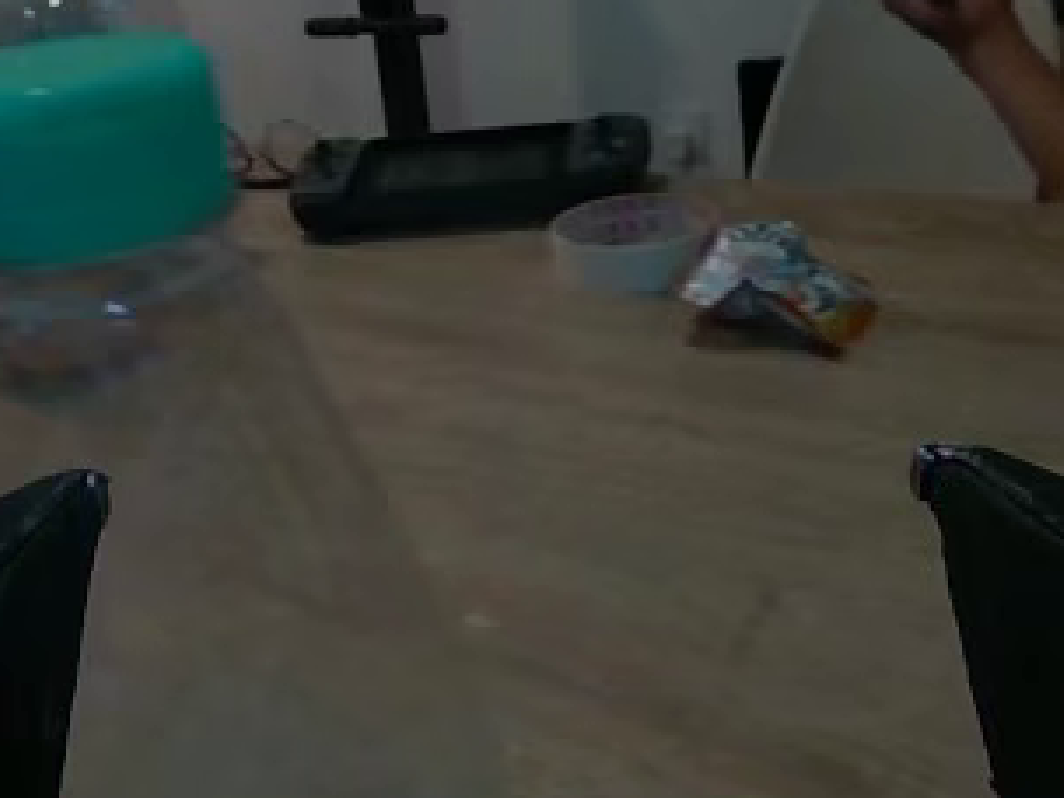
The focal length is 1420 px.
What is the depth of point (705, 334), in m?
0.515
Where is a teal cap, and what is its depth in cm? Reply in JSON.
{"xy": [75, 148], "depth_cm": 12.2}
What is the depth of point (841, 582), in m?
0.357
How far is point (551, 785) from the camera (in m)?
0.300
